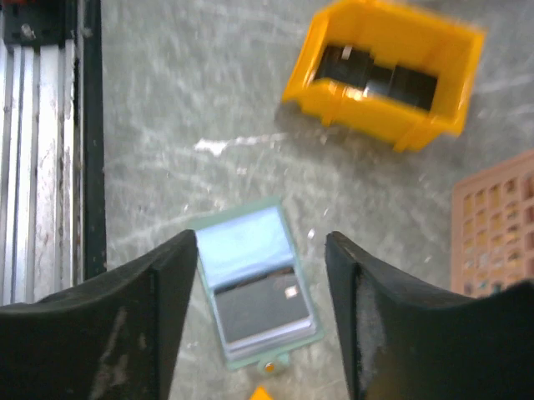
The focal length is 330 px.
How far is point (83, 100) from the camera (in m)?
0.392
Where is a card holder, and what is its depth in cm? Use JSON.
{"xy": [254, 282], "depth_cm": 33.2}
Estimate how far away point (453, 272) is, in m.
0.352
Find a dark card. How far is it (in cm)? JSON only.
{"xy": [254, 310], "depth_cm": 32.3}
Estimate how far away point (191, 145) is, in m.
0.380
